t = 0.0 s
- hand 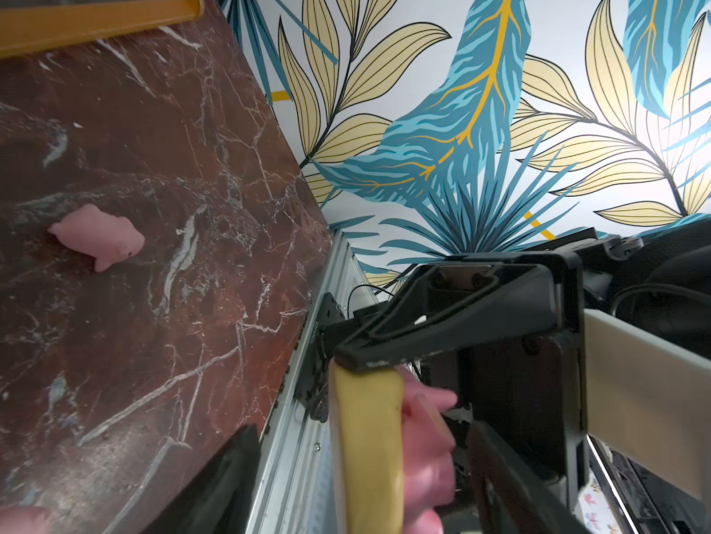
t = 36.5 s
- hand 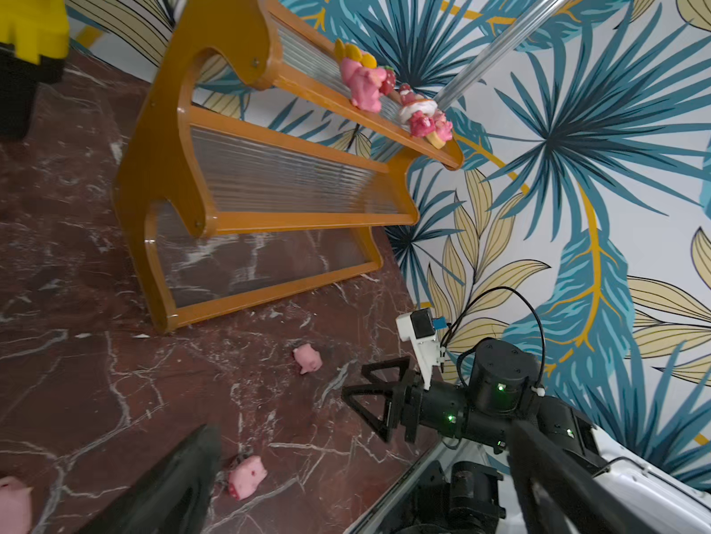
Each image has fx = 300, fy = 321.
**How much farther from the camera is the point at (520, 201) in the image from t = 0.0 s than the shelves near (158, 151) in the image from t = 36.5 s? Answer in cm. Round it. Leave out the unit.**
34

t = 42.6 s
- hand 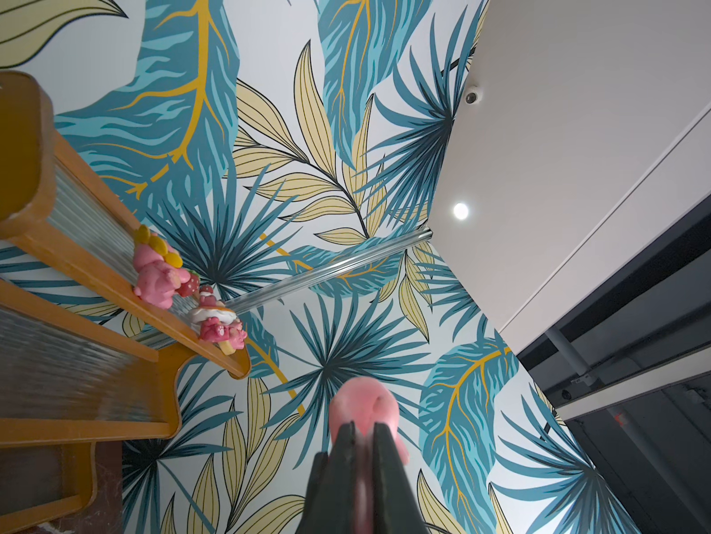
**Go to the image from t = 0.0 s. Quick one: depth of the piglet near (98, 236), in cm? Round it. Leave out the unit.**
20

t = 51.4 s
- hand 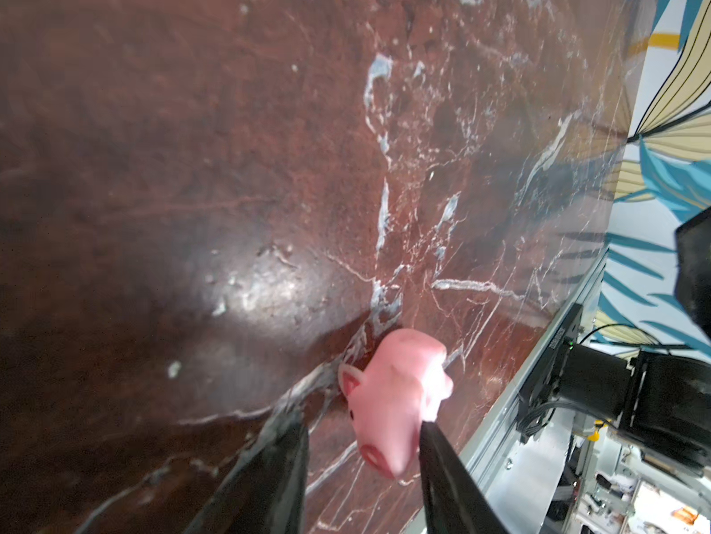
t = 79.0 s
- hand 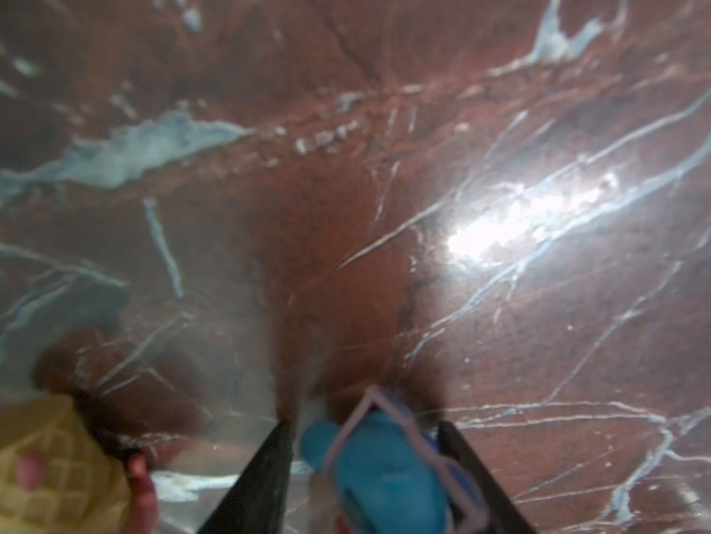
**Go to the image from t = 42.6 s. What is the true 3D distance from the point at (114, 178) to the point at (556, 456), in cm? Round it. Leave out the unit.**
103

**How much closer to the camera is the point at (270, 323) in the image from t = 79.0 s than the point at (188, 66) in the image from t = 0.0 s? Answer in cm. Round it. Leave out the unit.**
30

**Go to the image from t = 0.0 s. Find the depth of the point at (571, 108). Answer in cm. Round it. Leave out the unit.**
54

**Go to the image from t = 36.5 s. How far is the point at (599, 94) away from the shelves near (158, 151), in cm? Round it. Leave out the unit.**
81

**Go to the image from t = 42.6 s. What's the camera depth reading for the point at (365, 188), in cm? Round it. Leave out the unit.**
79

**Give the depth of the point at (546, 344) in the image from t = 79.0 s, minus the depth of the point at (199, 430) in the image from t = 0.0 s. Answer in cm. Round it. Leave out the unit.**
-17

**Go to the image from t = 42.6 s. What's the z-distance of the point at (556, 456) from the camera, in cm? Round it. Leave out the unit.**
68

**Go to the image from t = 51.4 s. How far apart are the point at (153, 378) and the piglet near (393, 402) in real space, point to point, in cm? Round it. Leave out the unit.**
6

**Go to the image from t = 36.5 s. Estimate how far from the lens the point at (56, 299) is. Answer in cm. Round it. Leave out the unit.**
31

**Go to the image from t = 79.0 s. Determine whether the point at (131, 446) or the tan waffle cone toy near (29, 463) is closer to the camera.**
tan waffle cone toy near (29, 463)

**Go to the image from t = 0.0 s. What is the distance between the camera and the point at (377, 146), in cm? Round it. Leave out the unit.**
62

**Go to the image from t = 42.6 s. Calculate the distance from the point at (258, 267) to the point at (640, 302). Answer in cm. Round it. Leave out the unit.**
250

